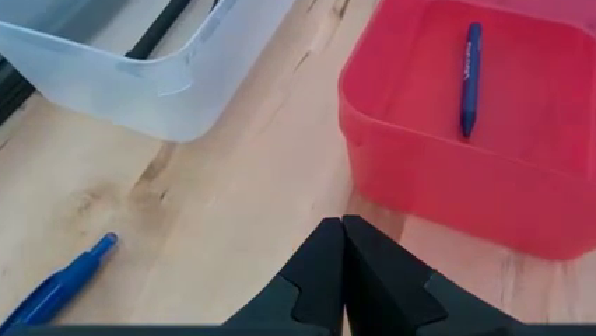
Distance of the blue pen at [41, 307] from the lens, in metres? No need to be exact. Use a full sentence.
The z-distance from the camera to the blue pen at [41, 307] is 0.19 m.
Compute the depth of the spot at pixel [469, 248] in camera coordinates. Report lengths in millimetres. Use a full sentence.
The distance from the camera to the spot at pixel [469, 248] is 204 mm.
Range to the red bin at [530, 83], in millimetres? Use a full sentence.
The red bin at [530, 83] sits 259 mm from the camera.
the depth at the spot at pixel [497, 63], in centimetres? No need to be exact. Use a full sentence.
From where the picture was taken, the spot at pixel [497, 63] is about 27 cm away.
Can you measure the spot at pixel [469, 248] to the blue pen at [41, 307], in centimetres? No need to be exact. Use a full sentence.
The actual distance between the spot at pixel [469, 248] and the blue pen at [41, 307] is close to 19 cm.
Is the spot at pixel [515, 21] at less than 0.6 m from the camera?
Yes.
